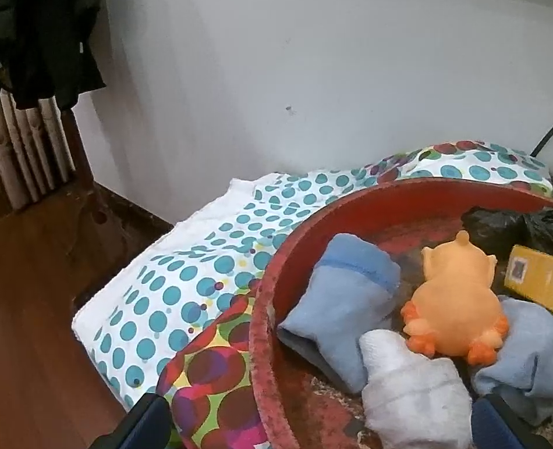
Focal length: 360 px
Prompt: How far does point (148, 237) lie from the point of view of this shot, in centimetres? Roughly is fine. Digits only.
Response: 152

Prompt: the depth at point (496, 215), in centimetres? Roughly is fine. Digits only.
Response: 24

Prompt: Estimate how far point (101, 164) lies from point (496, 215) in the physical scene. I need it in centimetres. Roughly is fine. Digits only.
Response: 183

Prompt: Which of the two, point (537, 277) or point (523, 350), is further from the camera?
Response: point (537, 277)

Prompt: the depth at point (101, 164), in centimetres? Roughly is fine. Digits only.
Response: 169

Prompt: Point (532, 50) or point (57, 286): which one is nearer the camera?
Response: point (532, 50)

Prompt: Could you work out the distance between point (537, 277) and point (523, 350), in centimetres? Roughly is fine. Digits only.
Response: 7

